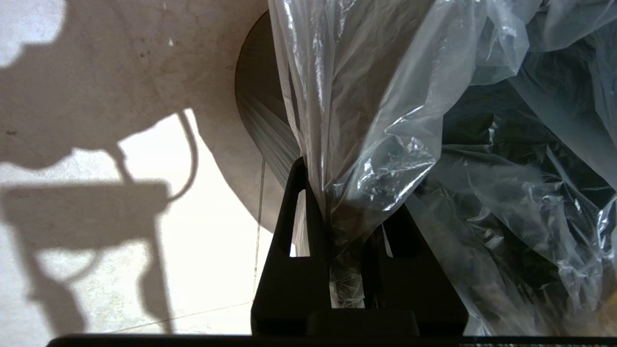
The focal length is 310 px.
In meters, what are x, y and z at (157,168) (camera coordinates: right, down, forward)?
(-0.161, -0.006, 0.341)

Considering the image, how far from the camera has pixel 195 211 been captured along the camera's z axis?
377mm

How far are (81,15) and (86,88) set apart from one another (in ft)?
0.20

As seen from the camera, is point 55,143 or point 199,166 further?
point 199,166

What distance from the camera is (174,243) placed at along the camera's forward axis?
382 mm

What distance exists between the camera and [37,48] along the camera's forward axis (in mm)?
267

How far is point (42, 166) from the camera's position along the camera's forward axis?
0.975ft

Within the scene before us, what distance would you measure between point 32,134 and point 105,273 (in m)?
0.17

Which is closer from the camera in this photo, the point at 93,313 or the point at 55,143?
the point at 55,143

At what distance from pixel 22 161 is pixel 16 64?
0.09 metres

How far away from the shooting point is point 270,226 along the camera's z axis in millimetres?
431

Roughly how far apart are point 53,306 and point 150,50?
30.1cm

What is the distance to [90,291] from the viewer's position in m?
0.36

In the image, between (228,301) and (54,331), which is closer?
(54,331)

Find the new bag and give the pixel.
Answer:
(367, 158)

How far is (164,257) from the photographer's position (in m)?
0.38

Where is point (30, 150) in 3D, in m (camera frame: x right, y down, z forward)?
(-0.253, -0.022, 0.289)

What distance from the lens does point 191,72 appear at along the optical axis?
32.1cm
